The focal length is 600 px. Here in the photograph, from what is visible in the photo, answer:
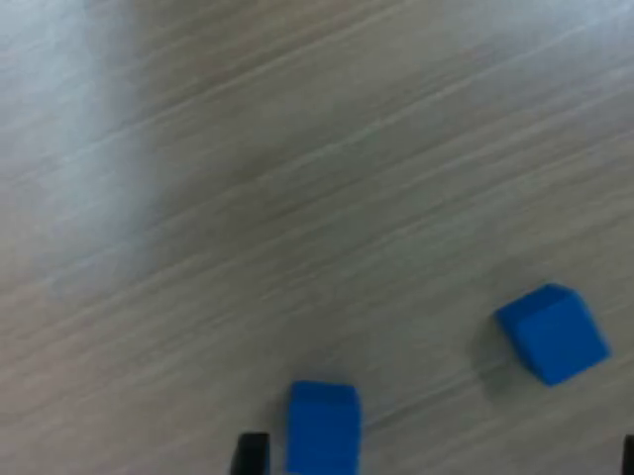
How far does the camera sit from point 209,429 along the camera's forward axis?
0.236m

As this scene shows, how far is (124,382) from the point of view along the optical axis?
0.769 ft

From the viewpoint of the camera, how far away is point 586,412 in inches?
9.39

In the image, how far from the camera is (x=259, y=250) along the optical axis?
0.233 metres

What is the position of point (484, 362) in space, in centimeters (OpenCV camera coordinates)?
(6.6, 4.8, 23.7)

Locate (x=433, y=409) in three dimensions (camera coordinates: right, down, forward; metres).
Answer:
(0.046, 0.066, 0.237)

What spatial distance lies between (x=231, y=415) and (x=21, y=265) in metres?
0.098

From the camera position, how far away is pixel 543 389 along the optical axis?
238 mm

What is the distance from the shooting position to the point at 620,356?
0.238 metres

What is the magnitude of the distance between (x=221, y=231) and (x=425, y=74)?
98mm

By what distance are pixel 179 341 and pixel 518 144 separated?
0.150 meters

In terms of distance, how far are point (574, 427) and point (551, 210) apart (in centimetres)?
8.6

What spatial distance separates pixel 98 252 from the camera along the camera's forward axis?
0.760ft

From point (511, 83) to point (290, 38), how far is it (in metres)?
0.085

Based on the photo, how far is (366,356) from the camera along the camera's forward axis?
23.6cm

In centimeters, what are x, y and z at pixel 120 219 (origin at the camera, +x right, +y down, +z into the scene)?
(-7.4, -0.8, 23.1)

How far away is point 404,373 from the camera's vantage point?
0.775 ft

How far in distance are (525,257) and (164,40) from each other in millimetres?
160
